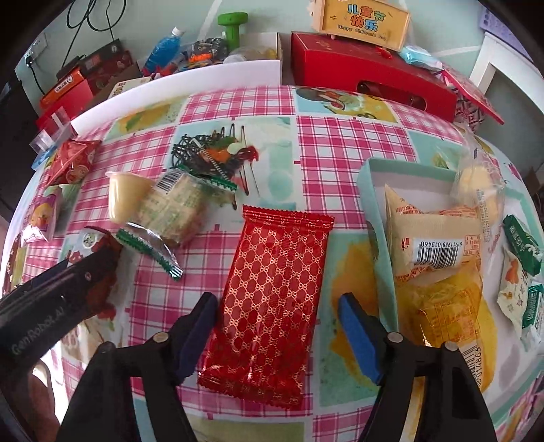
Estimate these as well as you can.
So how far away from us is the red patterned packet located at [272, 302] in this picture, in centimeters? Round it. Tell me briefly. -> Roughly 11 centimetres from the viewpoint.
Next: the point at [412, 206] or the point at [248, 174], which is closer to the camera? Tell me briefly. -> The point at [412, 206].
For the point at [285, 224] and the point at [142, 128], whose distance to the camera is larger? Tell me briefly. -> The point at [142, 128], it's more distant.
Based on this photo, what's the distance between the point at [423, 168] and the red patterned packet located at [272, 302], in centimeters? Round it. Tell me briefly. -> The distance is about 16 centimetres.
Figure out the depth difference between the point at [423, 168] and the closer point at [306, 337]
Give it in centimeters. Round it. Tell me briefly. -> 3 centimetres, approximately.
